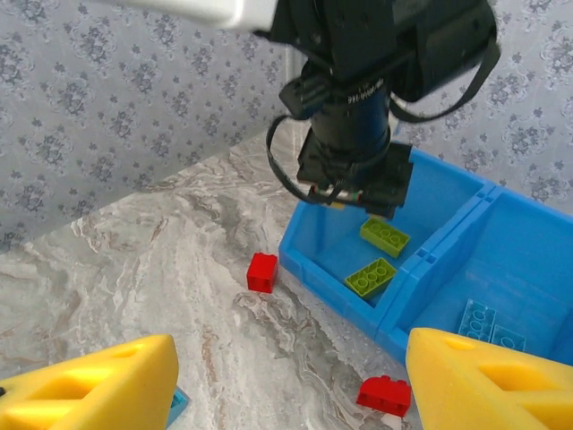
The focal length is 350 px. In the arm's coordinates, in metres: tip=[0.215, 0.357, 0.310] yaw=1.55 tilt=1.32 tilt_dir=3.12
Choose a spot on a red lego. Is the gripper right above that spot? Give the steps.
Red lego: pixel (389, 396)
Going straight down, the gripper lands: below the picture
Offset right in the picture ≈ 0.089 m
Offset up in the picture ≈ 0.094 m
Picture right, in the arm's axes = (cos(yaw), sin(yaw)) = (cos(1.55), sin(1.55)) = (0.021, 1.000)
Picture up, in the arm's axes = (-sin(yaw), cos(yaw)) = (-1.000, 0.021)
Move = offset right * picture right + offset up * picture up = 0.089 * (0.021, 1.000) + 0.094 * (-1.000, 0.021) = (-0.092, 0.091) m
New position = tip + move = (0.215, 0.357) + (-0.092, 0.091) = (0.123, 0.448) m
Length of the move = sqrt((-0.092)^2 + 0.091^2) = 0.129 m
Lined up (within 0.02 m)? 0.129 >= 0.02, so no
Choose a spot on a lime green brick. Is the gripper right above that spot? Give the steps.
Lime green brick: pixel (377, 232)
Going straight down, the gripper lands: below the picture
Offset right in the picture ≈ 0.123 m
Offset up in the picture ≈ 0.319 m
Picture right, in the arm's axes = (cos(yaw), sin(yaw)) = (cos(1.55), sin(1.55)) = (0.021, 1.000)
Picture up, in the arm's axes = (-sin(yaw), cos(yaw)) = (-1.000, 0.021)
Move = offset right * picture right + offset up * picture up = 0.123 * (0.021, 1.000) + 0.319 * (-1.000, 0.021) = (-0.316, 0.130) m
New position = tip + move = (0.215, 0.357) + (-0.316, 0.130) = (-0.101, 0.487) m
Length of the move = sqrt((-0.316)^2 + 0.130^2) = 0.342 m
Lined up (within 0.02 m)? 0.342 >= 0.02, so no
